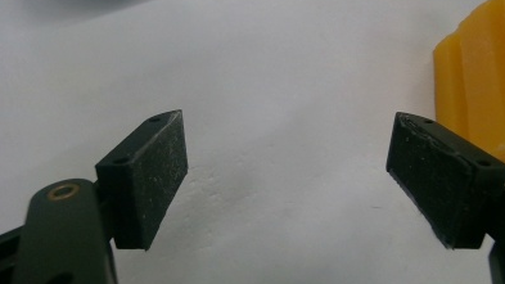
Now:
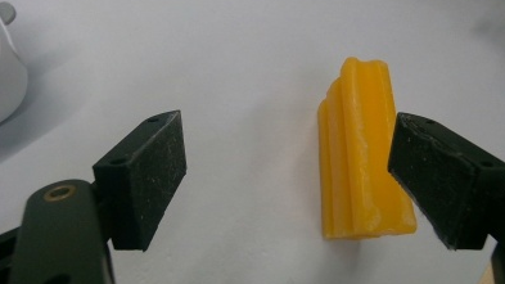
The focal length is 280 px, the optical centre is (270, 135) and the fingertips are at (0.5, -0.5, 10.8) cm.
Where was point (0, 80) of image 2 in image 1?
out of view
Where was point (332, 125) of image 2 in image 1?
[474, 50]
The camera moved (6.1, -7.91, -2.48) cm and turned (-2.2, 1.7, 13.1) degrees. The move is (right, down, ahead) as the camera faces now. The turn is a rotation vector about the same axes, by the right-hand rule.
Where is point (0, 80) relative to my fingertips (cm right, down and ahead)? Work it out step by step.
In image 1: out of view, so can't triangulate
Depth ≈ 17.5 cm
Right of the camera = (x - centre x) · depth / focal length = (0 - 270) · 17.5 / 280 = -16.9 cm
Down from the camera = (y - centre y) · depth / focal length = (80 - 135) · 17.5 / 280 = -3.4 cm
From the fingertips = (right, down, depth) - fingertips = (-16.9, -3.4, 17.5) - (0.5, -0.5, 10.8) = (-17.4, -2.9, 6.7) cm
If I closed now, would that point be between the fingertips? no
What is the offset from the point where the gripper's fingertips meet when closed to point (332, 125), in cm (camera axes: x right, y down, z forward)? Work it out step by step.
In image 1: (474, 50)
Lens distortion: small
With the camera's turn undone = (474, 50) rotated by (2.2, -1.7, -13.1) degrees = (439, -3)
Shift in y = -3 - 125 = -128 px
Pixels from centre = -3 - 135 = -138 px
Depth = (focal length · move down - pixels from centre · move ahead) / shift = (280 · (-7.91) - (-138) · (-2.48)) / (-128) = (-2214.8 - 342.24) / (-128) = -2557.04 / (-128) = 20.0 cm
Right of the camera = (x - centre x) · depth / focal length = (332 - 270) · 20.0 / 280 = 4.4 cm
Down from the camera = (y - centre y) · depth / focal length = (125 - 135) · 20.0 / 280 = -0.7 cm
From the fingertips = (right, down, depth) - fingertips = (4.4, -0.7, 20.0) - (0.5, -0.5, 10.8) = (3.9, -0.2, 9.2) cm
If I closed now, would that point be between the fingertips? no
